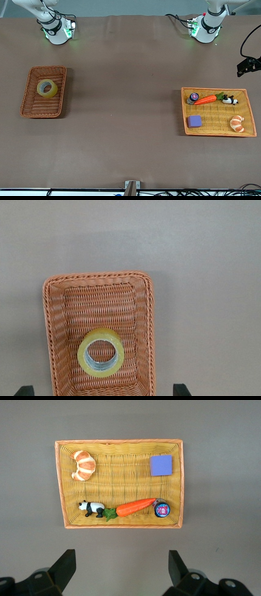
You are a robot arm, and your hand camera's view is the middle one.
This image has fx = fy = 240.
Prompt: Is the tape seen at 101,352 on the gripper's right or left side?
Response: left

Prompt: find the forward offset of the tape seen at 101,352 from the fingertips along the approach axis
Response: Around 42.9 cm to go.

